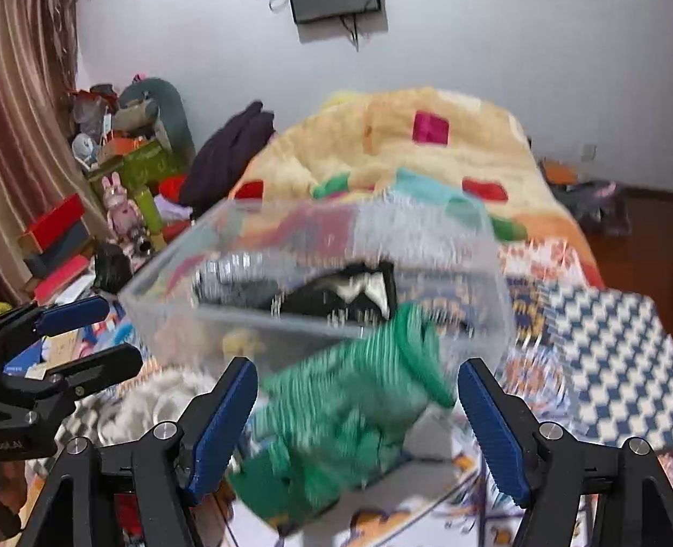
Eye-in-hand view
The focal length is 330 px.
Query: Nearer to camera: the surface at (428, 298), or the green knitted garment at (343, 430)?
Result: green knitted garment at (343, 430)
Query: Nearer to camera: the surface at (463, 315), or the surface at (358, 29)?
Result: surface at (463, 315)
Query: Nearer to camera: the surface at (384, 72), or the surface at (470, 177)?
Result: surface at (470, 177)
